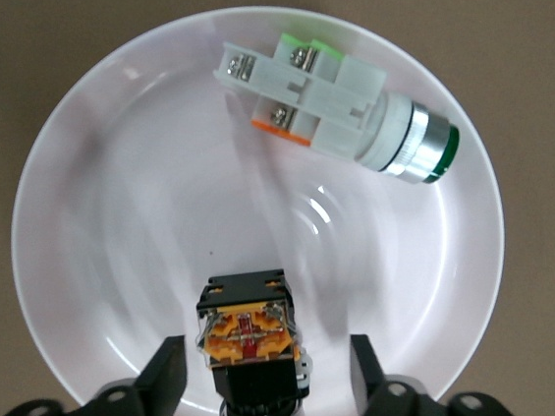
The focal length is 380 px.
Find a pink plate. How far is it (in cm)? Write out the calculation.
Location: (94, 132)
Opposite edges: (12, 226), (503, 226)
Size in the image = 503 - 12 = 491 px
Physical size ≈ 18.1 cm
Distance = focal length · physical size / size in the image = 380 · 18.1 / 491 = 14.0 cm
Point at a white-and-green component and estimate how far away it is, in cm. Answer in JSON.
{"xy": [334, 106], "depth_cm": 11.1}
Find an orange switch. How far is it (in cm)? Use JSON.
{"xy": [249, 340], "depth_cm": 13.5}
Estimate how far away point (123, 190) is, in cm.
14.6
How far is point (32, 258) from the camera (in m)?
0.143
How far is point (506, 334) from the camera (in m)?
0.177
